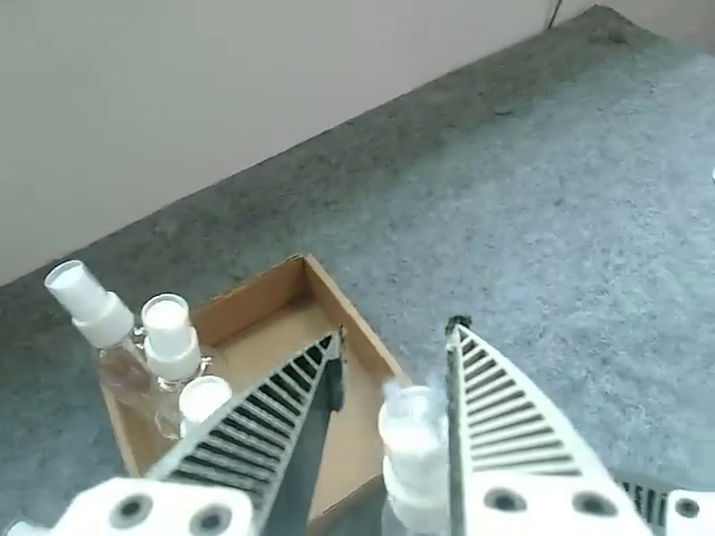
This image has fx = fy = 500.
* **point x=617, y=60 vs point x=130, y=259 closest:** point x=130, y=259
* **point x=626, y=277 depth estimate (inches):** 15
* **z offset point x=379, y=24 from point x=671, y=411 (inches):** 7
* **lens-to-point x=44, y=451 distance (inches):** 13
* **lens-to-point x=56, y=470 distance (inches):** 12
